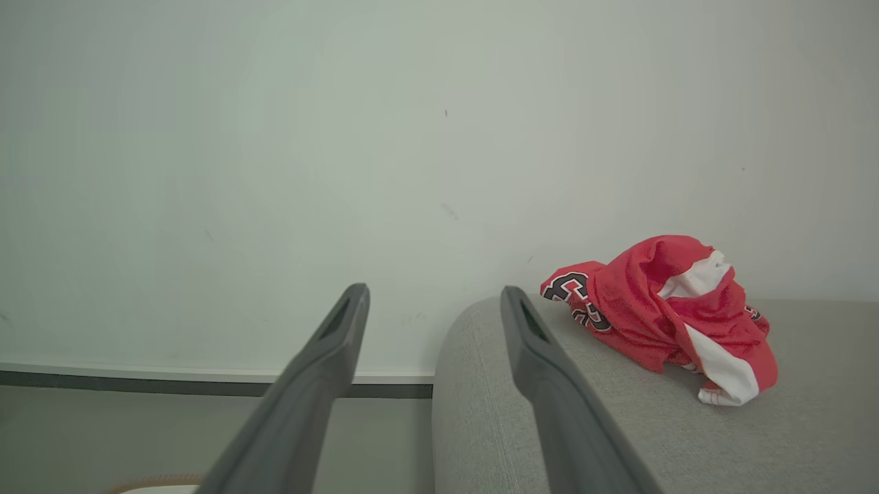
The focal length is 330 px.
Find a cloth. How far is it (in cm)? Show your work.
Location: (657, 302)
Edges: (640, 363), (710, 247)
Apparent size = sqrt((710 - 640)^2 + (363 - 247)^2) = 135 px
Real size: about 13.6 cm
Depth = focal length * real size / apparent size = 330 * 13.6 / 135 = 33.2 cm
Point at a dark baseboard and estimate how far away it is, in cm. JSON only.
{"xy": [386, 390], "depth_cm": 75.2}
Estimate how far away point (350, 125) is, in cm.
53.1
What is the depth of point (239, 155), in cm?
53.9
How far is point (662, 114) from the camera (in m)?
0.545
